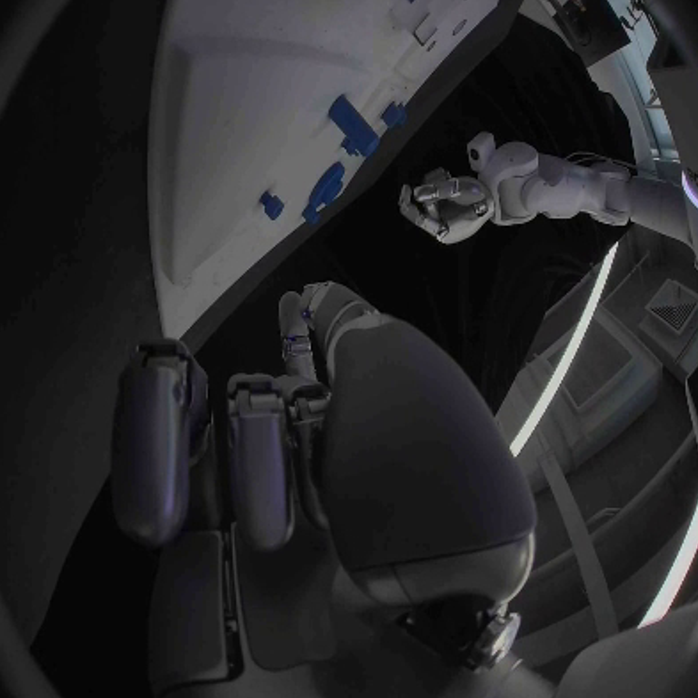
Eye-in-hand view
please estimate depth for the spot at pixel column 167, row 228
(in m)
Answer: 0.080m.
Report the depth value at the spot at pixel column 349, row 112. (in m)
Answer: 0.126m.
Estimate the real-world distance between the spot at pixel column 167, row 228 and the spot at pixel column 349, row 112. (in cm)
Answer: 12.0cm.
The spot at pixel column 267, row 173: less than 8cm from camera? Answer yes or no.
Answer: No.
